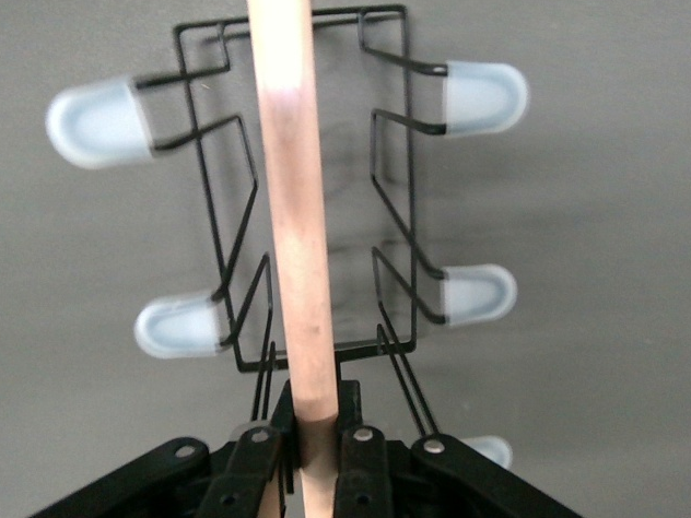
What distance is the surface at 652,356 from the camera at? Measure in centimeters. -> 34.9 cm
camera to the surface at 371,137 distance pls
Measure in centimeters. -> 28.7 cm
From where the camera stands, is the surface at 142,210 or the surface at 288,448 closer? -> the surface at 288,448
